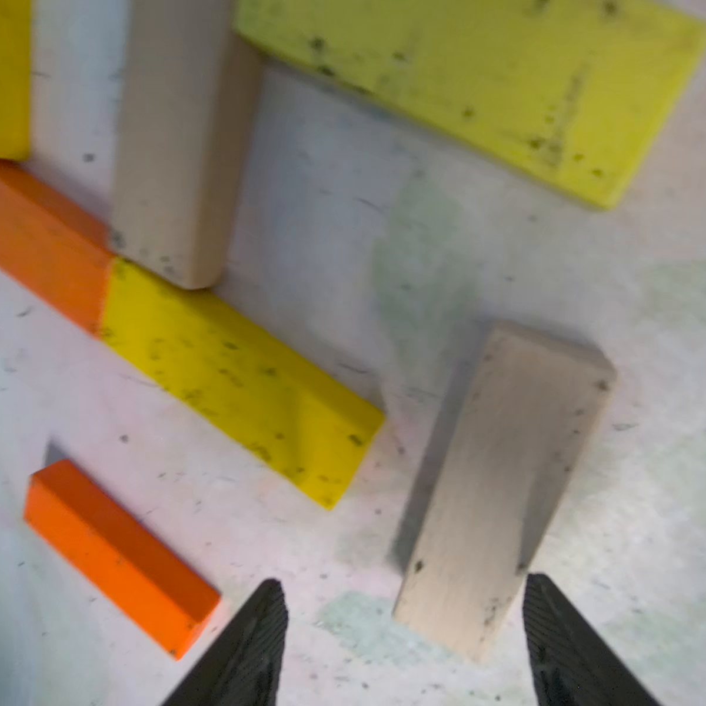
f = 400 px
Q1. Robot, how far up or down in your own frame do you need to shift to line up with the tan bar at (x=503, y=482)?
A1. Up 2.0 cm

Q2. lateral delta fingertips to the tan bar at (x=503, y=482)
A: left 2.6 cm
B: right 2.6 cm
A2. B

